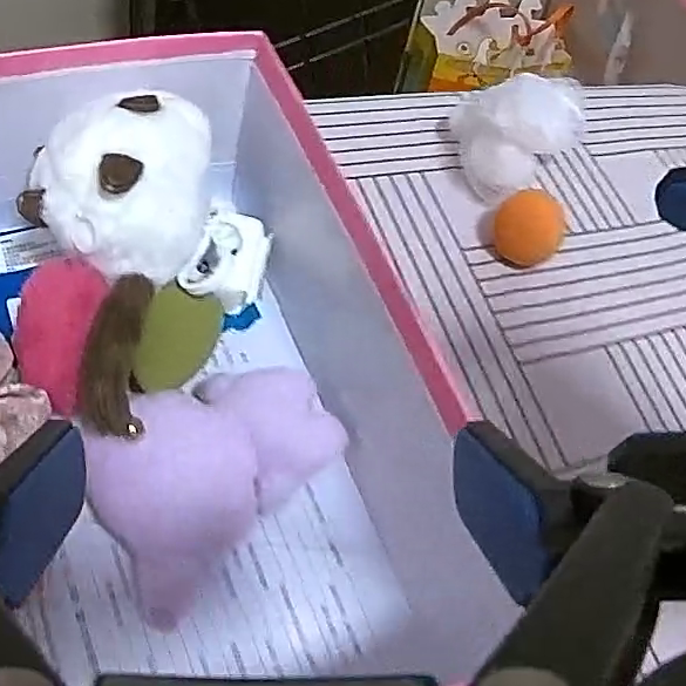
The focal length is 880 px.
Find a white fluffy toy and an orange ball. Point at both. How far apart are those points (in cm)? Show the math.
White fluffy toy: at (508, 130), depth ≈ 46.7 cm
Orange ball: at (527, 229), depth ≈ 44.5 cm
Gap in the image plane ≈ 5.4 cm
Depth gap = 46.7 − 44.5 = 2.2 cm
Total distance = √(gap in the image plane² + depth gap²) = √(5.4² + 2.2²) = 5.8 cm
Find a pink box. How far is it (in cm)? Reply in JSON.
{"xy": [355, 415], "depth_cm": 34.6}
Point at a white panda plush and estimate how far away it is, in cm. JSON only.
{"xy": [133, 178], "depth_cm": 32.8}
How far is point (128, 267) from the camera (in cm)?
34.1
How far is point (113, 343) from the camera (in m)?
0.325
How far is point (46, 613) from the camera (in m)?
0.306
